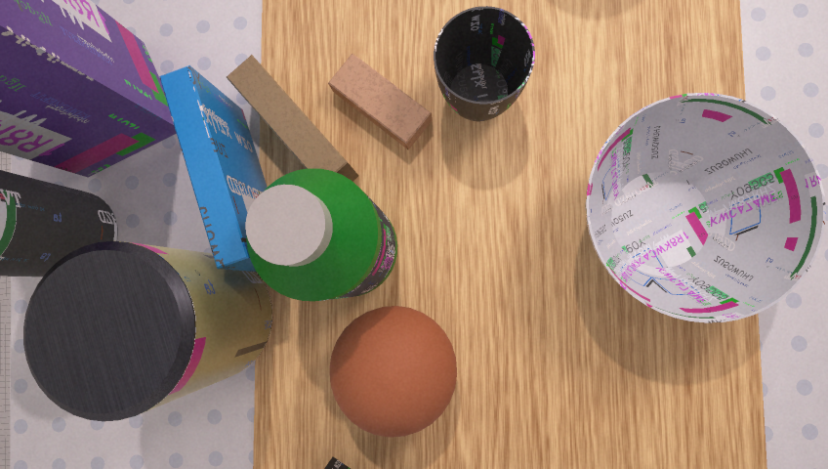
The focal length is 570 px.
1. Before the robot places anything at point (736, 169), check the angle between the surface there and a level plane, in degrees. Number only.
61
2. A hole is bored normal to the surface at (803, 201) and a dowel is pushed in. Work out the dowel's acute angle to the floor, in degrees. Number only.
17
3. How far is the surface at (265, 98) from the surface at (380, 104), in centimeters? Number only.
6
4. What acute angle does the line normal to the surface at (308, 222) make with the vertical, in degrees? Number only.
0
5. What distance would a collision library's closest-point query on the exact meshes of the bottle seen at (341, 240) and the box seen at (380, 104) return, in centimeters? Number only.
4
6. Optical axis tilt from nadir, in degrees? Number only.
6
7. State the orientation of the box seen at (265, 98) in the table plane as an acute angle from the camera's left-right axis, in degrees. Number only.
49
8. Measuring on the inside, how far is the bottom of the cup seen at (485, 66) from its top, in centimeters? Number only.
6
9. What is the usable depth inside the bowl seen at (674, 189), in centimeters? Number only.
6
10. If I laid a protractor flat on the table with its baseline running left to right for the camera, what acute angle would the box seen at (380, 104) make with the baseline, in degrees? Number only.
39
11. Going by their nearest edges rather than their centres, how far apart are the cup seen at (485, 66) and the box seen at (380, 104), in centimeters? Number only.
1
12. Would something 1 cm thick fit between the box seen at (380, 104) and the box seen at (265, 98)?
Yes.
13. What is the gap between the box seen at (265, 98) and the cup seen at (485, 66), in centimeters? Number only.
6
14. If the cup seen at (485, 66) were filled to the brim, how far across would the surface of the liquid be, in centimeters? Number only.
5
